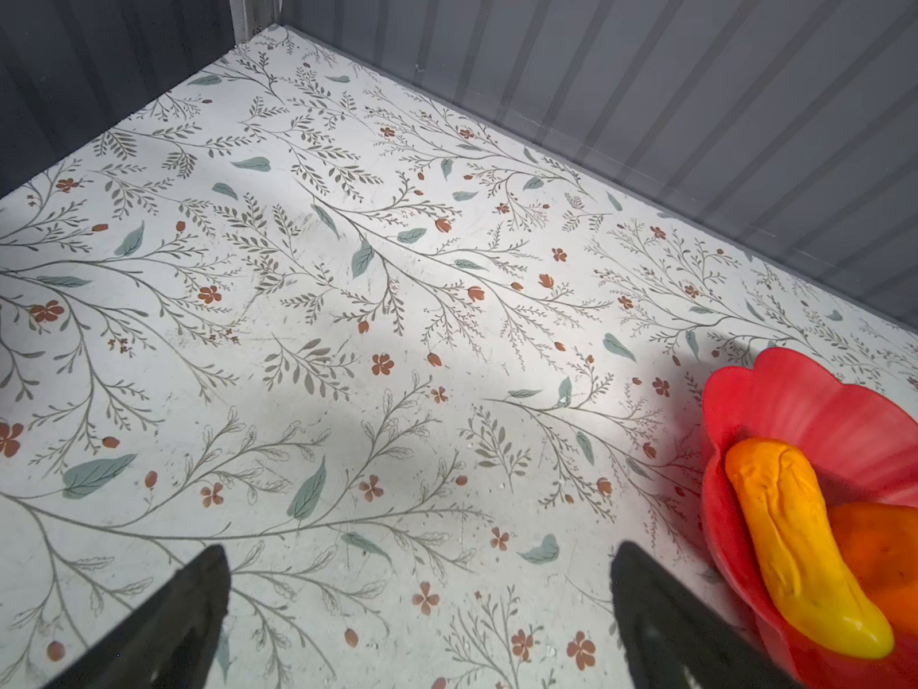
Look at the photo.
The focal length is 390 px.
How far forward must the end effector still travel before its fingertips come level with the fruit bowl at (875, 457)? (Unit: metres)
0.167
Tell the distance of the fingers tips to the yellow oblong fruit at (818, 596). (Unit: metres)
0.283
Estimate how far the fruit bowl sits to the left or right of the gripper tips. (Unit: metres)
0.360 to the right
